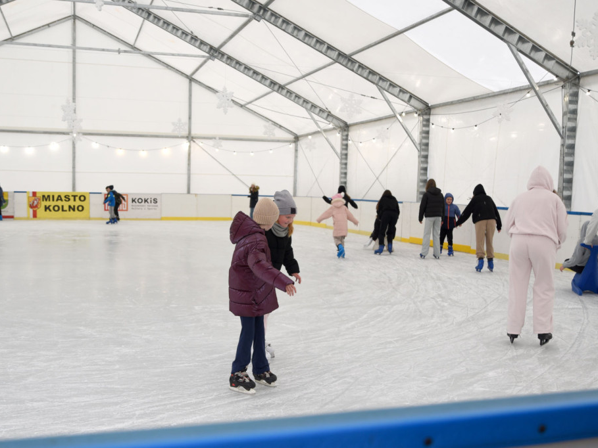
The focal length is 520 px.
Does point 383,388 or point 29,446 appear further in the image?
point 383,388

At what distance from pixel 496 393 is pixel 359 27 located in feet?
35.9

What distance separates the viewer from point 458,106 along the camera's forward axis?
14.2 meters

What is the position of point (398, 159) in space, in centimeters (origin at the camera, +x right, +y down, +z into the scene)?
(327, -213, 1725)

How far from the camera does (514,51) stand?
10003mm

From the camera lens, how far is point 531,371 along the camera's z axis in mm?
3634

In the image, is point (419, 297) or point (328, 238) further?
point (328, 238)

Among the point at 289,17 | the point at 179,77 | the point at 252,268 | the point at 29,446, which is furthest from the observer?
the point at 179,77

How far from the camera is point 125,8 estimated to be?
18691 millimetres

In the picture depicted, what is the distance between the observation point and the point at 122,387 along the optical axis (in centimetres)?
315

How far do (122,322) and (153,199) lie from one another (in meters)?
16.3

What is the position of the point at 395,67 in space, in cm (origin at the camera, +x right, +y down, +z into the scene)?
(252, -411, 1372)

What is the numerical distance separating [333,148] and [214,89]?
6.46m

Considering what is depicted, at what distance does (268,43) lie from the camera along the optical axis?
15.9 m

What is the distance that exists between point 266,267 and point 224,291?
360cm

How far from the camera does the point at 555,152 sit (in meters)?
10.9

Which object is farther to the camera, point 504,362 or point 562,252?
point 562,252

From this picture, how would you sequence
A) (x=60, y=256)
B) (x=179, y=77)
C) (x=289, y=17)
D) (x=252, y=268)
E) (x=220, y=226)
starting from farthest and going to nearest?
(x=179, y=77) > (x=220, y=226) > (x=289, y=17) > (x=60, y=256) > (x=252, y=268)

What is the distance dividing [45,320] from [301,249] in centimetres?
693

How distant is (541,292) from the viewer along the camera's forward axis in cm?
419

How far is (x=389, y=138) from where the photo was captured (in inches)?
698

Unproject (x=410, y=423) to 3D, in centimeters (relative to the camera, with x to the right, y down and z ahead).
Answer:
(19, 34, 89)

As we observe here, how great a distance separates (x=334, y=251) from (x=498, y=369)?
750cm
